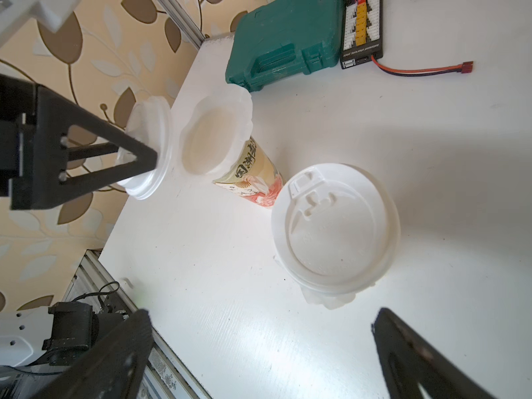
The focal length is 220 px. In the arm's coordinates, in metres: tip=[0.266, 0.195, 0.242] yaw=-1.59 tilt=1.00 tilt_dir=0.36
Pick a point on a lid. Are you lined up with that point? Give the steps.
Lid: pixel (334, 215)
Spot straight below the gripper: (353, 312)
Offset right in the image ≈ 0.025 m (measured parallel to the ground, though from here the point appears left of the landing spot)
Offset up in the image ≈ 0.059 m
Image right, in the arm's axes = (cos(yaw), sin(yaw)) = (cos(-1.59), sin(-1.59)) = (-0.019, -1.000)
Image up, in the arm's axes = (-sin(yaw), cos(yaw)) = (1.000, -0.019)
Move = offset right × image right + offset up × image up = 0.025 × (-0.019, -1.000) + 0.059 × (1.000, -0.019) = (0.059, -0.026) m
New position = tip + move = (0.266, 0.195) + (0.059, -0.026) = (0.325, 0.169) m
Distance to move = √(0.059² + (-0.026)²) = 0.064 m
Lined up (within 0.02 m)? 0.064 ≥ 0.02, so no
